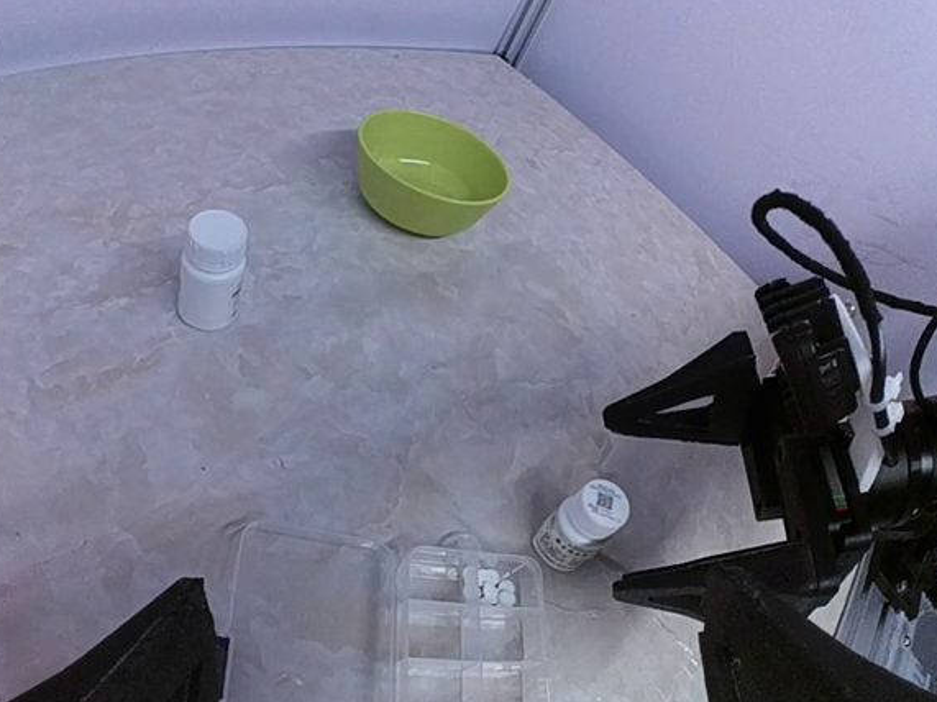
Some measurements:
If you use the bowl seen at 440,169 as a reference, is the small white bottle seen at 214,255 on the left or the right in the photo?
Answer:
Left
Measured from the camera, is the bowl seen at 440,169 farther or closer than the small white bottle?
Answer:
Farther
